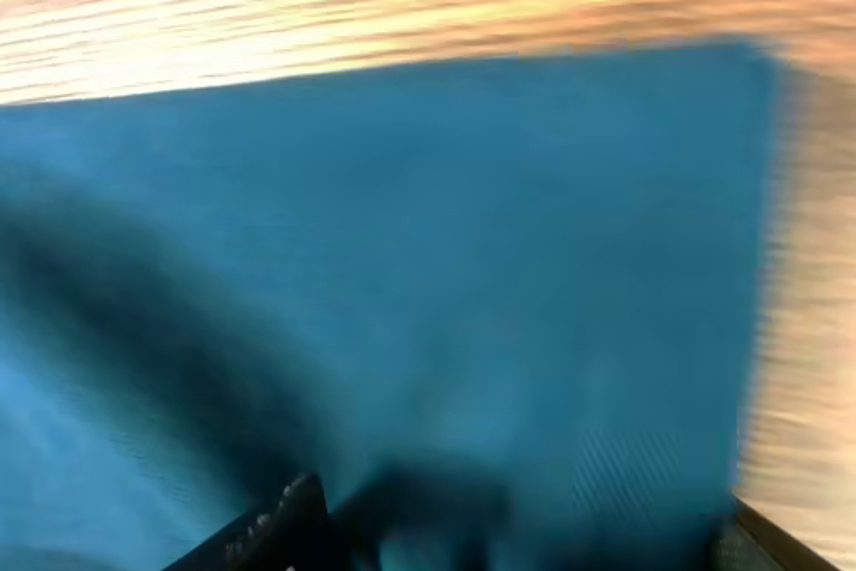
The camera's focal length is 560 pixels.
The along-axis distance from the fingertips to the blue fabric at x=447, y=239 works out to 0.029m.
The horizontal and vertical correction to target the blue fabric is 0.012m to the left and 0.038m up.
